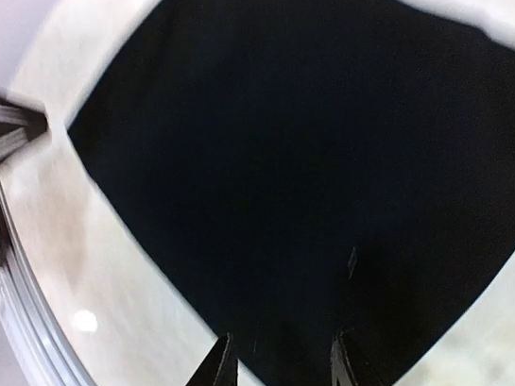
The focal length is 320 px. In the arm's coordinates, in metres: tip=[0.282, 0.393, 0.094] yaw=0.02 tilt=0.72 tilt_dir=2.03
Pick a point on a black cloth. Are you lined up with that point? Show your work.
Black cloth: pixel (290, 123)
Spot straight below the gripper: (335, 306)
Gap right in the picture: about -0.022 m
Gap up in the picture: about 0.109 m
Picture right, in the arm's axes = (cos(yaw), sin(yaw)) = (cos(0.02), sin(0.02)) = (1.000, 0.020)
Picture up, in the arm's axes = (-sin(yaw), cos(yaw)) = (-0.020, 1.000)
Move = gap right * picture right + gap up * picture up = -0.022 * (1.000, 0.020) + 0.109 * (-0.020, 1.000) = (-0.024, 0.109) m
Goal = tip + move = (0.282, 0.393) + (-0.024, 0.109) = (0.258, 0.502) m
Distance to move = sqrt((-0.024)^2 + 0.109^2) = 0.112 m
Lined up (within 0.02 m)? 0.112 >= 0.02, so no
